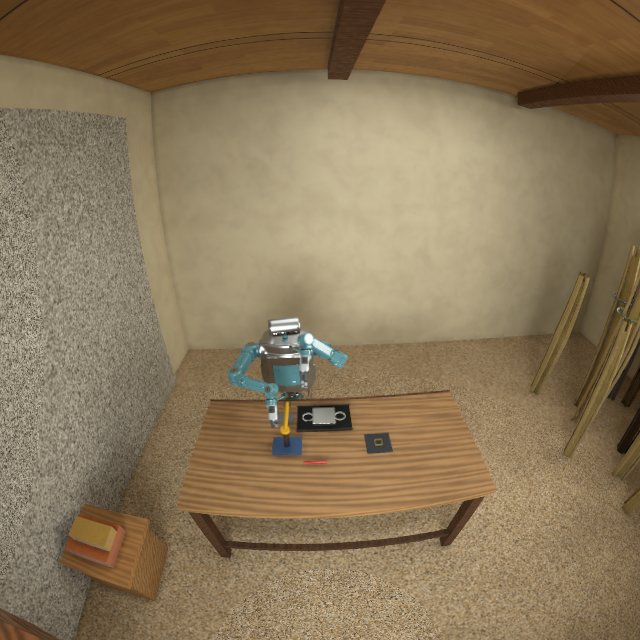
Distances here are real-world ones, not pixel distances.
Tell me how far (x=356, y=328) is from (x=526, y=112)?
143.88 inches

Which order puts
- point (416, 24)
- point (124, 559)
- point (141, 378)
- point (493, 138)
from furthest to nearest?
point (493, 138)
point (141, 378)
point (416, 24)
point (124, 559)

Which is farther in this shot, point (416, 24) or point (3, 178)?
point (416, 24)

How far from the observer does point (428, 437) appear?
1.762 meters

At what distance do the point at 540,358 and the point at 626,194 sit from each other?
2.892 m

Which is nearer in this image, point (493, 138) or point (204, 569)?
point (204, 569)

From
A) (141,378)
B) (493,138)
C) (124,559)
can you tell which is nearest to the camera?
(124,559)

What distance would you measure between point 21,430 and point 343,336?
3643mm

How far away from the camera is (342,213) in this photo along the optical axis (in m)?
3.429

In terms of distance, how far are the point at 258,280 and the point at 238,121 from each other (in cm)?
188.4

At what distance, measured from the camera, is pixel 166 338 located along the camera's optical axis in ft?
11.595

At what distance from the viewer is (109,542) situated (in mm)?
1255

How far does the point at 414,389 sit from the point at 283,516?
7.812 feet

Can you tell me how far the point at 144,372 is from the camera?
2.837 m

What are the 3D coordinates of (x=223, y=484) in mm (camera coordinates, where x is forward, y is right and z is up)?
(1498, -517, -881)

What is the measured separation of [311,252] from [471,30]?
9.238 feet

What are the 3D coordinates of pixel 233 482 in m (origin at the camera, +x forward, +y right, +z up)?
(1.514, -0.464, -0.871)

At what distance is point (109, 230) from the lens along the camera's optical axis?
2.235 metres

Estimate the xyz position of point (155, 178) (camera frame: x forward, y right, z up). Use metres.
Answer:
(3.103, -1.905, 1.638)

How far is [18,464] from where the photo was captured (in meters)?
1.102

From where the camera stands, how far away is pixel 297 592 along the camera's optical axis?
5.080 feet

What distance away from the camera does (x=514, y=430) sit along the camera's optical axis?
8.825 feet

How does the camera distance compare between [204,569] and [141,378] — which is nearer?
[204,569]
